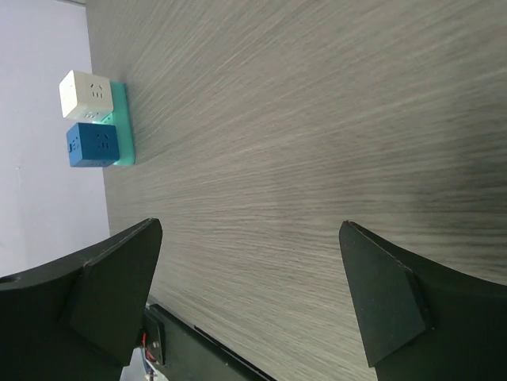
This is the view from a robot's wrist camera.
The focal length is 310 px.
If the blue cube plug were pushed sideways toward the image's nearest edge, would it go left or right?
left

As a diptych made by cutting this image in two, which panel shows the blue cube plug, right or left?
left

